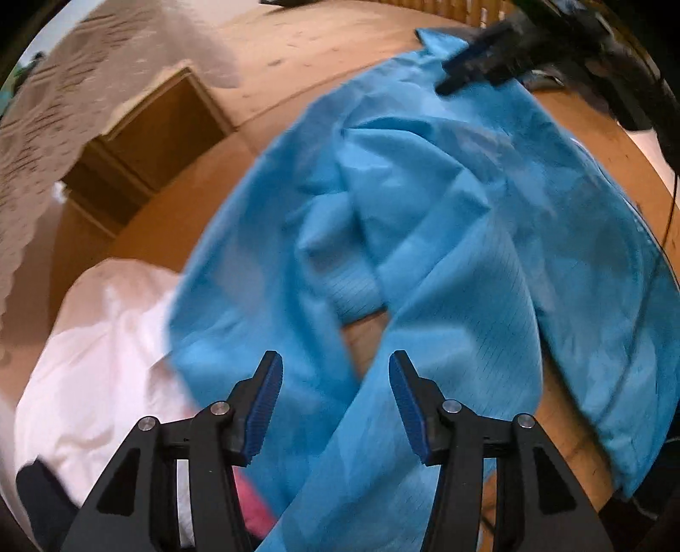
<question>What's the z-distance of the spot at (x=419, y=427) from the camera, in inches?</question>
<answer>About 2.7 in from the camera.</answer>
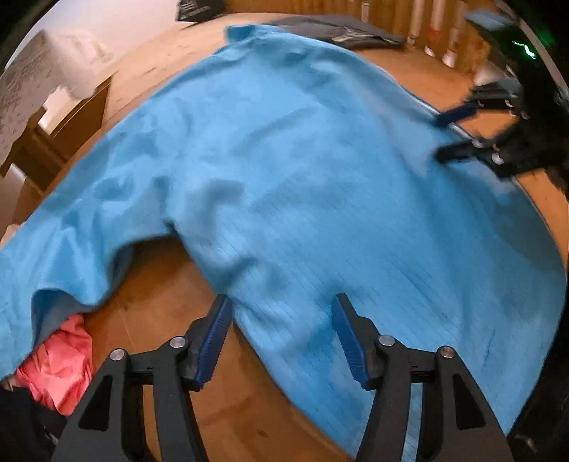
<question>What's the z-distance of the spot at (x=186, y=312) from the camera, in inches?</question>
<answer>About 5.2 in from the camera.</answer>
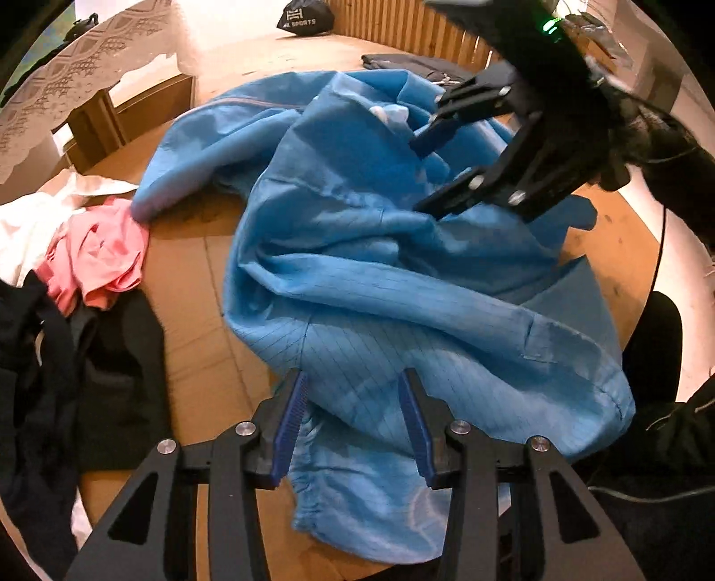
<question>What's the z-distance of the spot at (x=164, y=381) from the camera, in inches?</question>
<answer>About 6.8 in from the camera.</answer>
